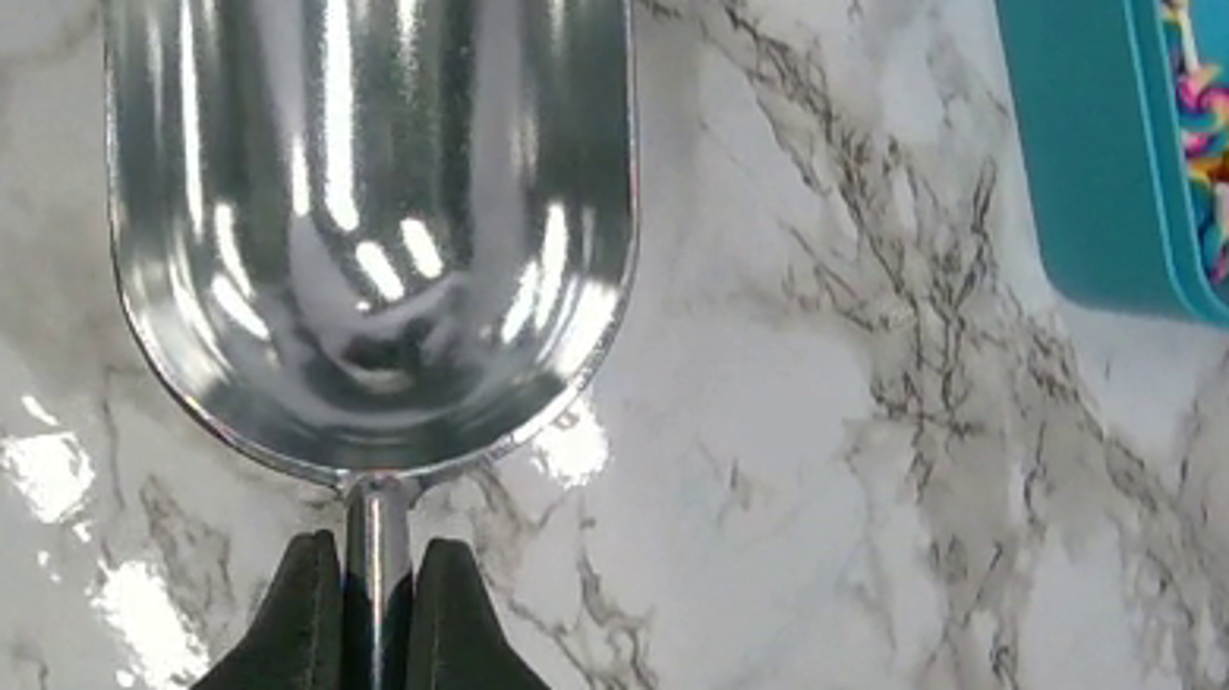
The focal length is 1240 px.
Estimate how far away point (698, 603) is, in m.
0.359
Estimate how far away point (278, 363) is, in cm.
12.5
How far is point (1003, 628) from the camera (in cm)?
37.4
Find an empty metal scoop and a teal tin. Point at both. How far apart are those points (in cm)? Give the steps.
Empty metal scoop: at (367, 20), depth ≈ 11.8 cm
Teal tin: at (1073, 115), depth ≈ 32.3 cm
Difference across the image ≈ 17.7 cm
Depth difference = 32.3 - 11.8 = 20.5 cm
Total distance = √(difference across the image² + depth difference²) = √(17.7² + 20.5²) = 27.1 cm
